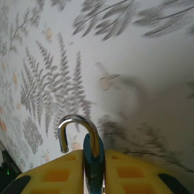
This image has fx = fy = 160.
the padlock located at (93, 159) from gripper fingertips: 0.011 meters
